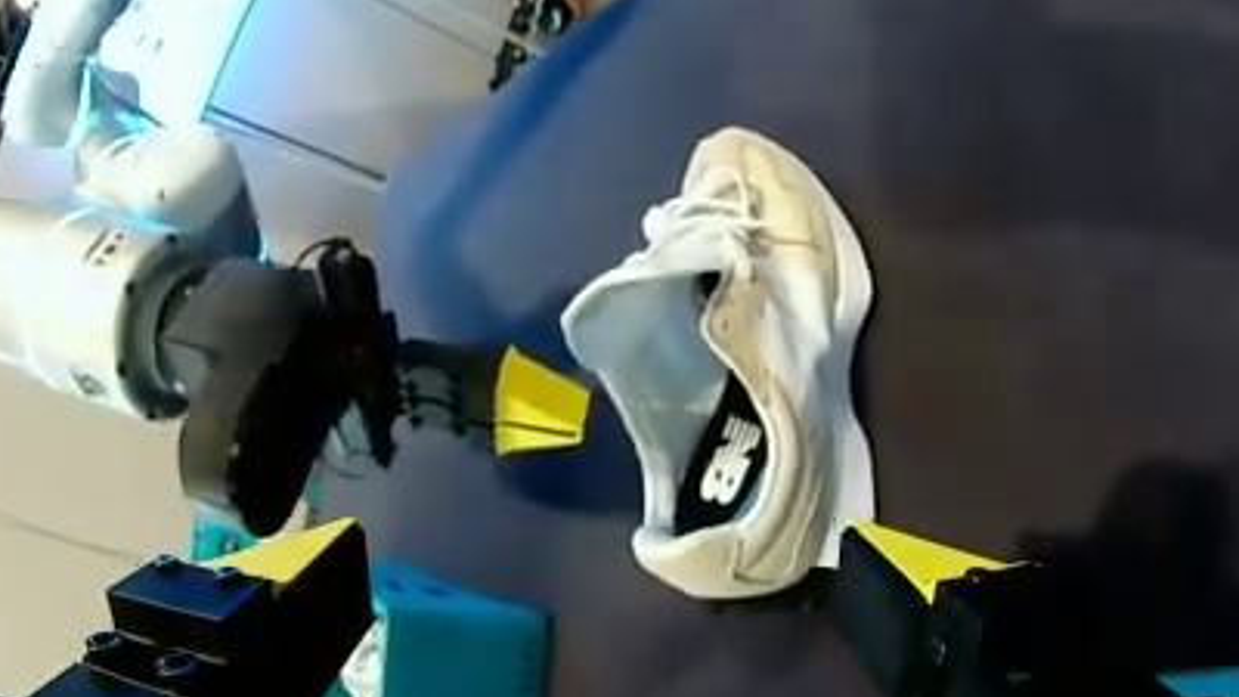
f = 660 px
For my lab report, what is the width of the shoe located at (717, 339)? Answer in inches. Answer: 5.5in
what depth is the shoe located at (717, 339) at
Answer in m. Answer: 0.287m
